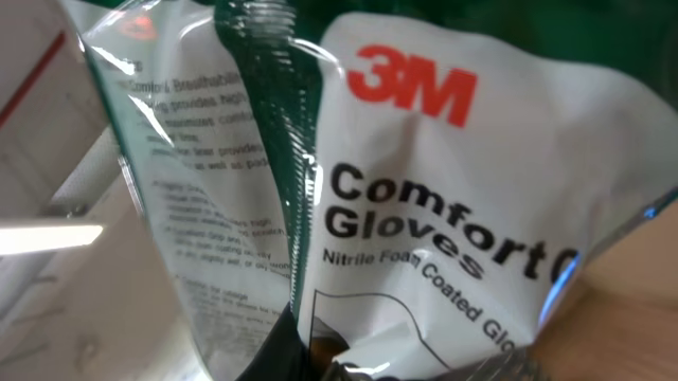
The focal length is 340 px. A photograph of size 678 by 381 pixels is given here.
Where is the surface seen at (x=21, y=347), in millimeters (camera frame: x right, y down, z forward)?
(-2046, 1033, 2224)

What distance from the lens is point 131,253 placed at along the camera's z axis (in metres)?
2.561

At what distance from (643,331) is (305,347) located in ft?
2.759

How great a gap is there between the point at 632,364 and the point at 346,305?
0.798 meters

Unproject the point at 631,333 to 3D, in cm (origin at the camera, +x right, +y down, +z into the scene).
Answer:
(56.8, 27.8, 65.4)

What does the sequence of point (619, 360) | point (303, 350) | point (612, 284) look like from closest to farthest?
point (303, 350) < point (619, 360) < point (612, 284)

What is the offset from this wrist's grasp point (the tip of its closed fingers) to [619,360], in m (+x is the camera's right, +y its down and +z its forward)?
(0.525, 0.283, 0.537)

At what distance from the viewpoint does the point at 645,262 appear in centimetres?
55.1

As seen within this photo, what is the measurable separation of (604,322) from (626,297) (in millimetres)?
71

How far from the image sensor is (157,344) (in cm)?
254.0

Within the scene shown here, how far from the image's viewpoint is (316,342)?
73 millimetres

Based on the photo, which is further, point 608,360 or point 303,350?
point 608,360

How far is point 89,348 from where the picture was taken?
238.9cm

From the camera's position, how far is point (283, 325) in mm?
72

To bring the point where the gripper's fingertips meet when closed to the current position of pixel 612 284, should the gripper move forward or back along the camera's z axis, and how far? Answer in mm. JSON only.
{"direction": "forward", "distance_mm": 637}

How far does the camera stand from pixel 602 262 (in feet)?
2.197

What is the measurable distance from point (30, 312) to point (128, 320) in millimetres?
583

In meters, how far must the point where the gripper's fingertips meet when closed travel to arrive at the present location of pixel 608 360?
0.818

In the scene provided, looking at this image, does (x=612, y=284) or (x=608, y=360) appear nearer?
(x=608, y=360)

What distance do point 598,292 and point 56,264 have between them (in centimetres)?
300.4

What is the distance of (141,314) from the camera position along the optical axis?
8.335 feet

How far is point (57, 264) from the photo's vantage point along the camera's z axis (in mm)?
2359

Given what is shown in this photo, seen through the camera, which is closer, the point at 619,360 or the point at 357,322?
the point at 357,322

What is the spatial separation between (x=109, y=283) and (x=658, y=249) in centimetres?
297.6

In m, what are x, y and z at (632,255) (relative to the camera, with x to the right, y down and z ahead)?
(0.487, 0.109, 0.558)

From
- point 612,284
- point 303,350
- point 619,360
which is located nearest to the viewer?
point 303,350
